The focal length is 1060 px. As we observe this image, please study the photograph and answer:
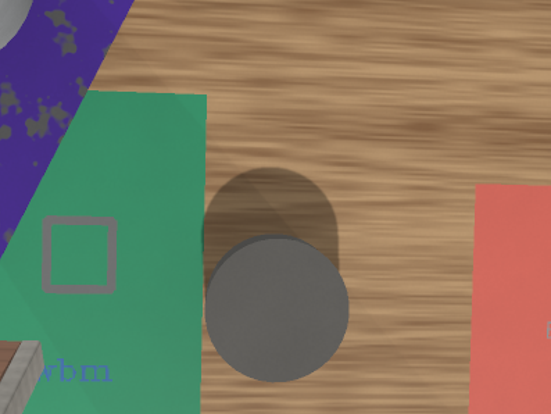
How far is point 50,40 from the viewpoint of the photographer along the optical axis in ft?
0.982

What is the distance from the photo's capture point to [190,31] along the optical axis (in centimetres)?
30.2

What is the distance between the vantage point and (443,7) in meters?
0.305

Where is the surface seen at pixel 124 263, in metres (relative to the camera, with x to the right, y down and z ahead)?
(-0.042, 0.016, 0.303)

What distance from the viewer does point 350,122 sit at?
30.5cm

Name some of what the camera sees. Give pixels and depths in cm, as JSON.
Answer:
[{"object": "cylinder", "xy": [276, 307], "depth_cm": 28.4}]

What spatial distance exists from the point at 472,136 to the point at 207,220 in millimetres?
80

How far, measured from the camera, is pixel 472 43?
30.6 cm

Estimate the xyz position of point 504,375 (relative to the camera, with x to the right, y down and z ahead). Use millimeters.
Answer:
(68, 50, 310)

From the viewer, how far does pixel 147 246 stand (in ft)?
0.994

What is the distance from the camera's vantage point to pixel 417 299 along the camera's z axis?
0.308m

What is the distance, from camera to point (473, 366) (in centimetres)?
31.0
